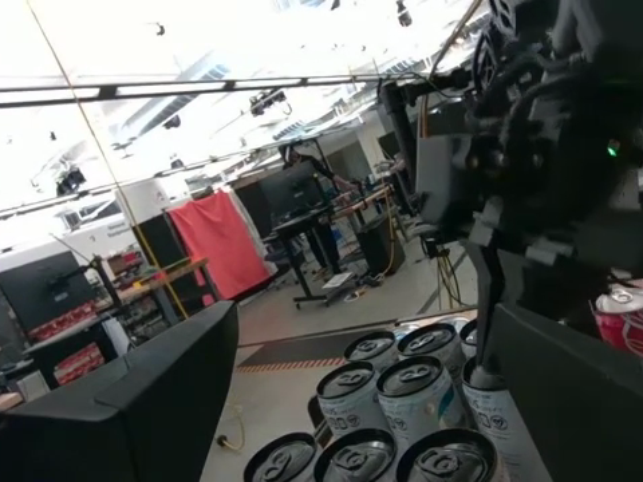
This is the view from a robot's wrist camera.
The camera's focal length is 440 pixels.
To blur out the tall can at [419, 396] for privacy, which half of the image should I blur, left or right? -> right
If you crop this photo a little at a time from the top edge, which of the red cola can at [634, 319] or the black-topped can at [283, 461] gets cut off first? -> the red cola can
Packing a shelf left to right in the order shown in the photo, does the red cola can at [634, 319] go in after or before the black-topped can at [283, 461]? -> after
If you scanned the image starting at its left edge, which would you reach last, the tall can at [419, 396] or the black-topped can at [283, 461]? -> the tall can
